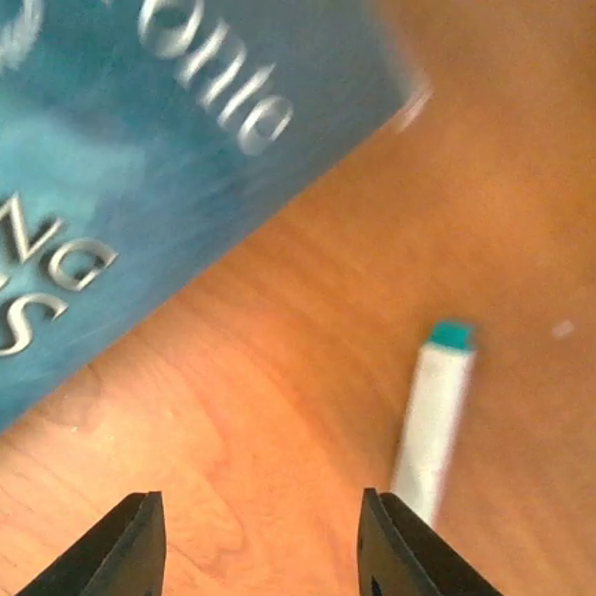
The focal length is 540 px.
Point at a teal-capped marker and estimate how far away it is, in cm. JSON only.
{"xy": [431, 412], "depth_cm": 14.6}
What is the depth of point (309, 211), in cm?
15.2
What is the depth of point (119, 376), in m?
0.160
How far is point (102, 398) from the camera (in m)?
0.161
